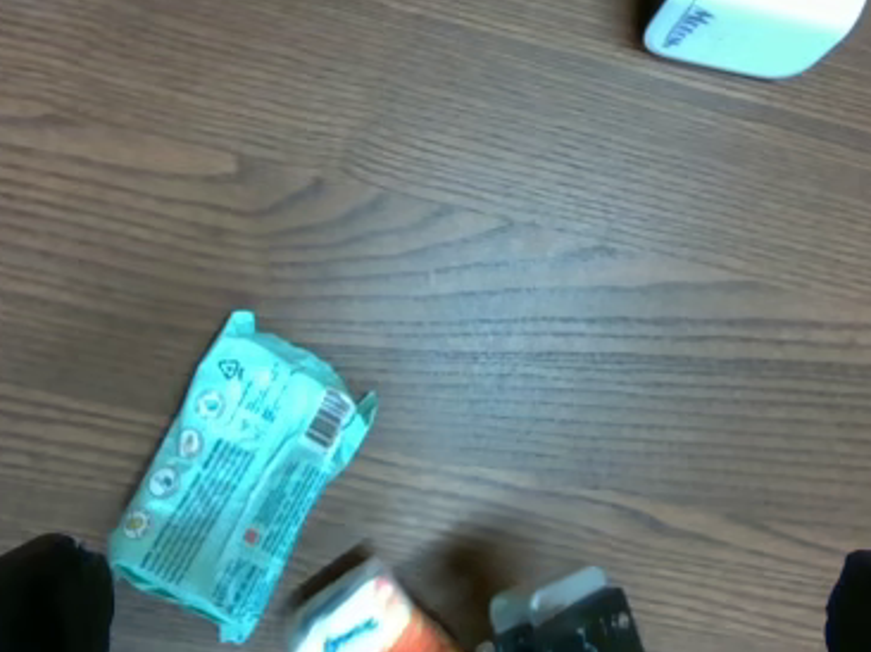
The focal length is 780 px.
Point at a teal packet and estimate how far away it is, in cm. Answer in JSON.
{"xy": [272, 424], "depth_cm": 33.3}
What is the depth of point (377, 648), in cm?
32.7
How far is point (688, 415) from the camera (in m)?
0.39
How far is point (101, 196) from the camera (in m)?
0.34
